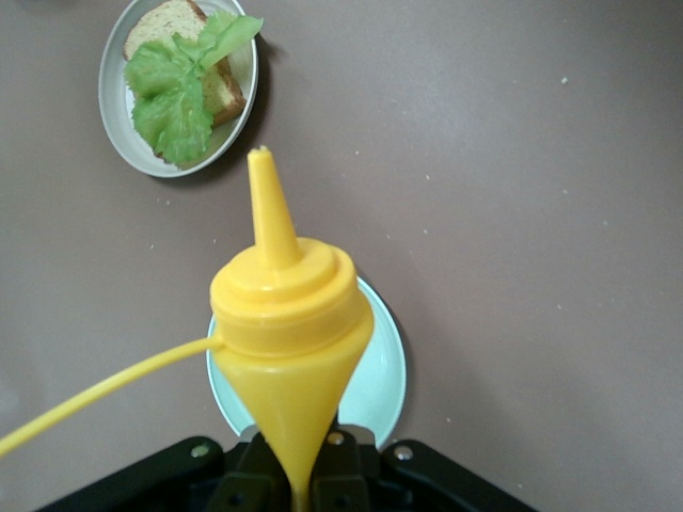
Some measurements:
point [491, 201] or point [280, 46] nearer to camera

point [491, 201]

point [616, 136] or point [91, 319] nearer to camera

point [616, 136]

Camera-to-point [485, 27] range in centimeters?

33.9

how far away is point [491, 201] from point [535, 108]
Report lengths in centimeters.

8.0

Does point [535, 108] lie beyond 80cm of the camera? Reply YES or NO.

NO.

i need the depth for point [408, 273]
Report lengths in centimeters.

36.4

From point [485, 27], how far is point [408, 273] in centimeters?

21.5

How far is it from point [280, 46] over to point [616, 136] in centimeters?

30.7

